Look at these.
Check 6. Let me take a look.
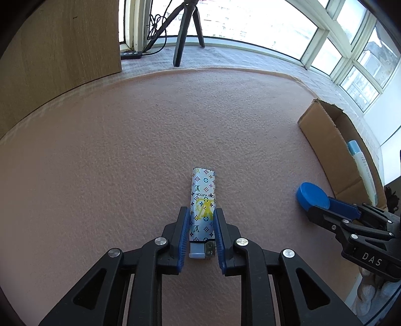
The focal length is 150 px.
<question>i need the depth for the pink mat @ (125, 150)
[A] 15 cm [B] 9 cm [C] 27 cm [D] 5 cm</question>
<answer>[A]</answer>
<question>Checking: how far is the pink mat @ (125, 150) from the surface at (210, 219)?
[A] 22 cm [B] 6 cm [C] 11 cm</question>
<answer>[C]</answer>
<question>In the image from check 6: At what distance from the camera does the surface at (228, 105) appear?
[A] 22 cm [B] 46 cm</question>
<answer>[A]</answer>
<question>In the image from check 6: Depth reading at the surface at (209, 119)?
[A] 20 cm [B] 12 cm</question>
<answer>[A]</answer>
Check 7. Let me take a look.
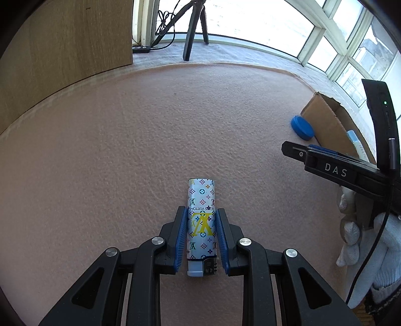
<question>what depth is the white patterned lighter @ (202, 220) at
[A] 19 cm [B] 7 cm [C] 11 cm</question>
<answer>[C]</answer>
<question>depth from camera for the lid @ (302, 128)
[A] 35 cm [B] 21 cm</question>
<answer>[B]</answer>
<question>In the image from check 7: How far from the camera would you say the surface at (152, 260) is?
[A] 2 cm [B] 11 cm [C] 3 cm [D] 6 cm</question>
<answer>[D]</answer>
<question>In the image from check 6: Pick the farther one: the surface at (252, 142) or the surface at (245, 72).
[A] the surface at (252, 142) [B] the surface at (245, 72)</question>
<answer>[B]</answer>
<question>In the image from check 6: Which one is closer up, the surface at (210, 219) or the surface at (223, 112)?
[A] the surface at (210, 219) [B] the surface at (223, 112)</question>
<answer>[A]</answer>
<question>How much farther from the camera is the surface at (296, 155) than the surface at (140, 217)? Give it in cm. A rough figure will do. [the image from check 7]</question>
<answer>4 cm</answer>
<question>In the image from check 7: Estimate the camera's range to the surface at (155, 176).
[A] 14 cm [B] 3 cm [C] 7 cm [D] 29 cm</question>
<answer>[A]</answer>
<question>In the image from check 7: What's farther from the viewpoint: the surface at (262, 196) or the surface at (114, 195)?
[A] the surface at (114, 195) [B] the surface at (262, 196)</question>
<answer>[B]</answer>
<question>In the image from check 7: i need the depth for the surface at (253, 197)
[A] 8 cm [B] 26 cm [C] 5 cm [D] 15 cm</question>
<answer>[D]</answer>
